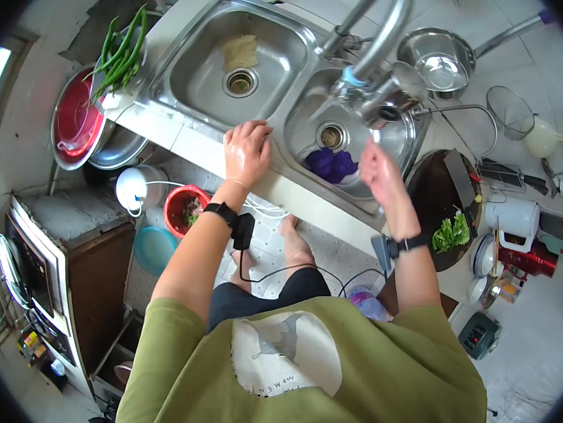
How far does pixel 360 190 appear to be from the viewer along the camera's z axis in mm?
627

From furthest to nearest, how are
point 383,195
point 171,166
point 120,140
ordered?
point 171,166, point 120,140, point 383,195

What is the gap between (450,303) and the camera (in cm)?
69.8

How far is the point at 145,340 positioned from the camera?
18.0 cm

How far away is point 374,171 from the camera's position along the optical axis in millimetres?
386

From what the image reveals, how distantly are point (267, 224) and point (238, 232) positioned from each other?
0.921 metres

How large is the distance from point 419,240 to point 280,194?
1.343 ft

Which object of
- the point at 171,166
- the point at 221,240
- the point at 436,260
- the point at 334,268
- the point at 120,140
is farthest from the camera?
the point at 334,268

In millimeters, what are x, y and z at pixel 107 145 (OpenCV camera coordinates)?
(-729, -274, 650)

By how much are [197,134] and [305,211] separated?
306 millimetres

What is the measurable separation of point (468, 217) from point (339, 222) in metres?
0.448

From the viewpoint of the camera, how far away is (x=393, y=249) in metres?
0.353

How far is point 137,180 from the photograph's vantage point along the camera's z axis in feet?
2.805

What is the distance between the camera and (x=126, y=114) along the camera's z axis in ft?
1.278

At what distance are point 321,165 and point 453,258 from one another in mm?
547

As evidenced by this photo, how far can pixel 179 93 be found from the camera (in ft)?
1.629

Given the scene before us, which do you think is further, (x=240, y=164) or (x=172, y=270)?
(x=240, y=164)

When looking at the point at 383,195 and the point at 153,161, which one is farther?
the point at 153,161

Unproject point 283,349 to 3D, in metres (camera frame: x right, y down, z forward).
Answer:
(0.002, 0.187, 0.252)

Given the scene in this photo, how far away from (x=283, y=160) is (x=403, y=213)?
11.03 inches

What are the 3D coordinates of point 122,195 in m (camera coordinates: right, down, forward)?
(-0.806, -0.082, 0.872)

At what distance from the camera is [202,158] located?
1.437 ft
